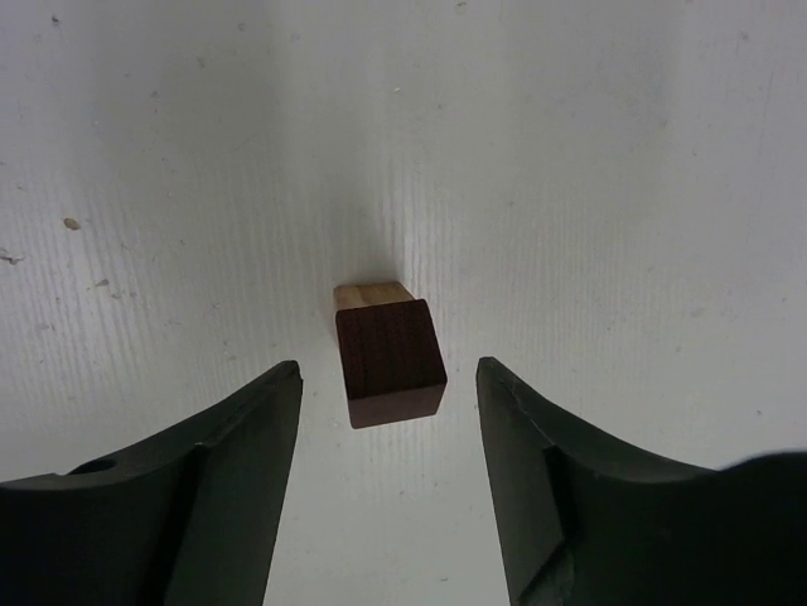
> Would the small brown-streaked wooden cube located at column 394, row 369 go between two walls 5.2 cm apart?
yes
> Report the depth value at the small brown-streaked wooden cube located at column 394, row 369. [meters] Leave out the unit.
0.16
